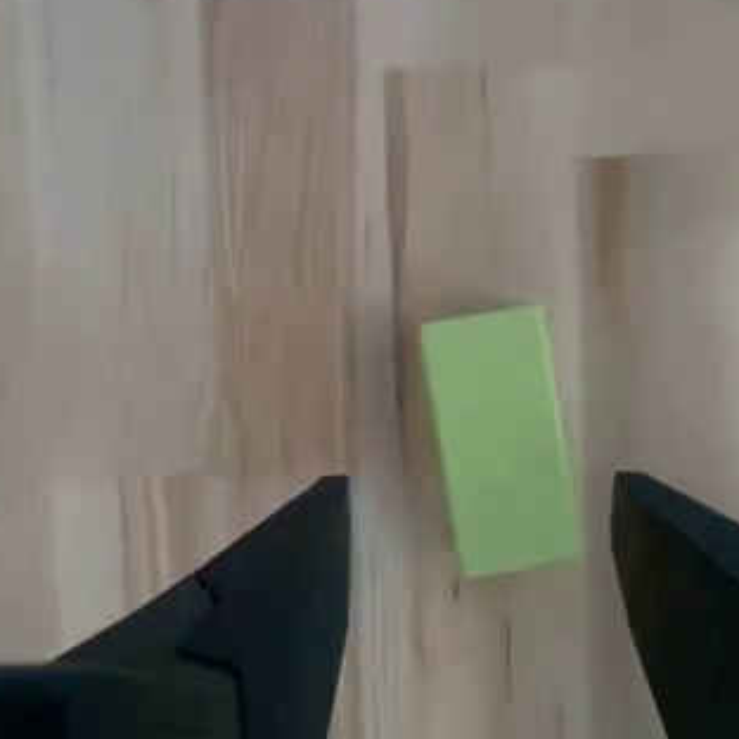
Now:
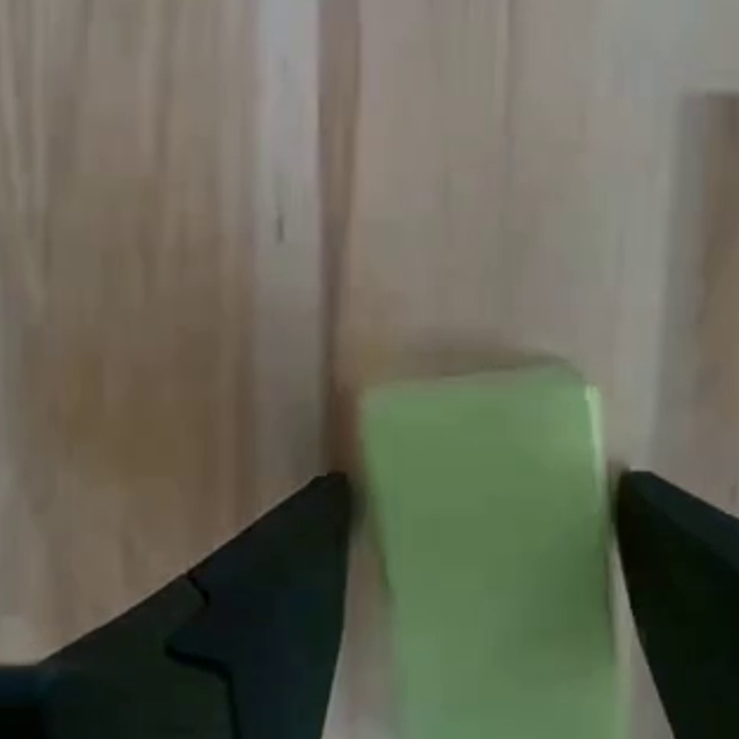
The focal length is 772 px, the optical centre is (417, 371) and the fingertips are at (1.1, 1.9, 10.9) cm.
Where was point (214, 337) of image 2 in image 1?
[332, 308]
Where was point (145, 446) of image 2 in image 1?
[294, 372]
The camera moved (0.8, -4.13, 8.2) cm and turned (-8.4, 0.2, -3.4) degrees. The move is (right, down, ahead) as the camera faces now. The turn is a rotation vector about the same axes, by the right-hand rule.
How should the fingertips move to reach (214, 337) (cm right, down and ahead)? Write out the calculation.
Match in image 1: (332, 308)
Lens distortion: small
With the camera's turn undone = (332, 308) rotated by (8.4, -0.2, 3.4) degrees = (335, 187)
Parallax in y = 187 - 337 = -150 px
Pixels from centre = 187 - 371 = -184 px
Depth = (focal length × move down - pixels from centre × move ahead) / parallax = (772 × (-4.13) - (-184) × 8.2) / (-150) = (-3188.36 - (-1508.8)) / (-150) = -1679.56 / (-150) = 11.2 cm
Right of the camera = (x - centre x) × depth / focal length = (214 - 417) × 11.2 / 772 = -2.9 cm
Down from the camera = (y - centre y) × depth / focal length = (337 - 371) × 11.2 / 772 = -0.5 cm
Offset = (right, down, depth) - fingertips = (-2.9, -0.5, 11.2) - (1.1, 1.9, 10.9) = (-4.0, -2.4, 0.3) cm
Is that point where the fingertips would close? no
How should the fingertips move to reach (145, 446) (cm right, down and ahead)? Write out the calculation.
Match in image 1: (294, 372)
Lens distortion: small
With the camera's turn undone = (294, 372) rotated by (8.4, -0.2, 3.4) degrees = (293, 251)
Parallax in y = 251 - 446 = -195 px
Pixels from centre = 251 - 371 = -120 px
Depth = (focal length × move down - pixels from centre × move ahead) / parallax = (772 × (-4.13) - (-120) × 8.2) / (-195) = (-3188.36 - (-984)) / (-195) = -2204.36 / (-195) = 11.3 cm
Right of the camera = (x - centre x) × depth / focal length = (145 - 417) × 11.3 / 772 = -4.0 cm
Down from the camera = (y - centre y) × depth / focal length = (446 - 371) × 11.3 / 772 = 1.1 cm
Offset = (right, down, depth) - fingertips = (-4.0, 1.1, 11.3) - (1.1, 1.9, 10.9) = (-5.1, -0.8, 0.4) cm
Is that point where the fingertips would close? no
